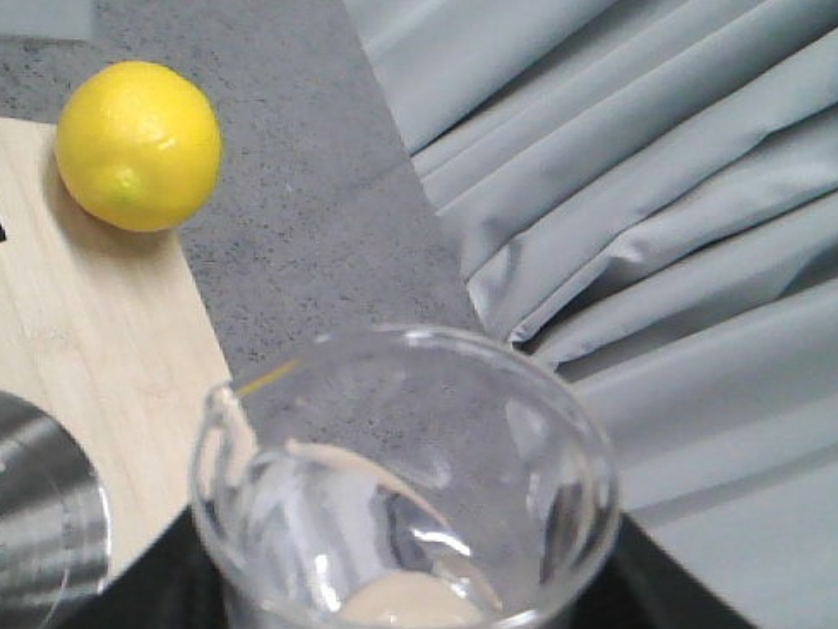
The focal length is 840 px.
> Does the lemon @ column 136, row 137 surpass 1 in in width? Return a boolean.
True
